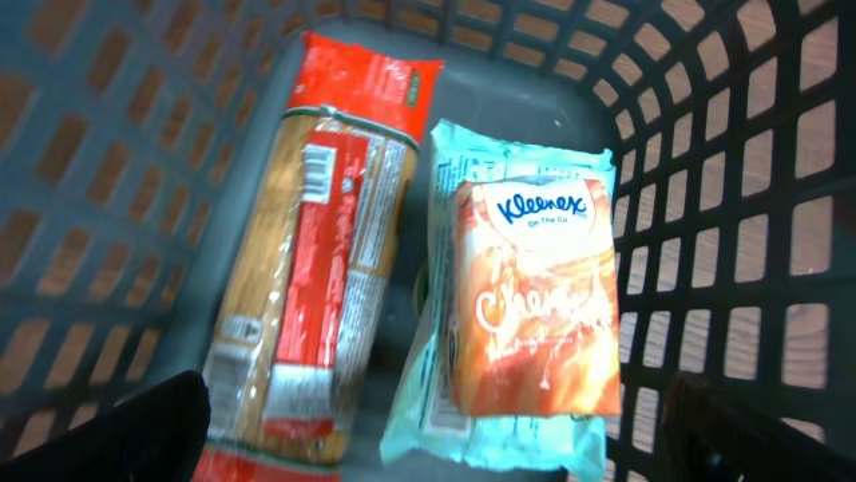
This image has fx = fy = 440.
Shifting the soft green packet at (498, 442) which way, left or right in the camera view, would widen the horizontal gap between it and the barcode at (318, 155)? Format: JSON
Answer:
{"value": "right"}
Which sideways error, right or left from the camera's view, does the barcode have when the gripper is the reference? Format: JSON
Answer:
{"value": "left"}
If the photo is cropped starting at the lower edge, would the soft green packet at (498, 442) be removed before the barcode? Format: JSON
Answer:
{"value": "yes"}
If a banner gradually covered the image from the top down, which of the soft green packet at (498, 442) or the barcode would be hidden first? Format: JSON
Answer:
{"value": "the barcode"}
